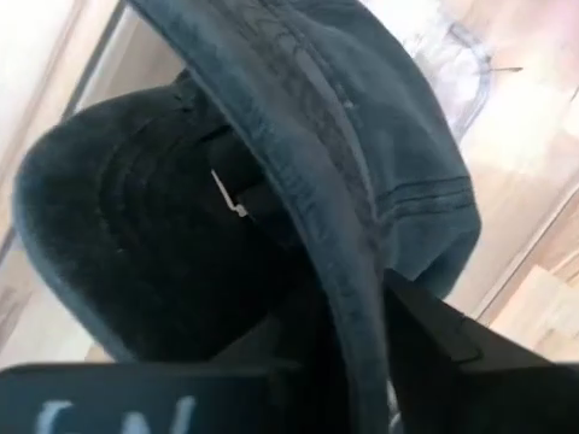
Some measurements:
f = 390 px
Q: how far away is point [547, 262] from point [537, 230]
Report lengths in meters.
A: 0.027
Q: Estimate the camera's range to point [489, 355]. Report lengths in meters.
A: 0.058
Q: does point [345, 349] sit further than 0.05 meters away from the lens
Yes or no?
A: Yes.
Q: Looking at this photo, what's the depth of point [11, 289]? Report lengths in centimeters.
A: 22.7
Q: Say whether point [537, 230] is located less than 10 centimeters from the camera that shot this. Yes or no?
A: No.
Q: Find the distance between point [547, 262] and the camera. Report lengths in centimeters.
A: 25.6
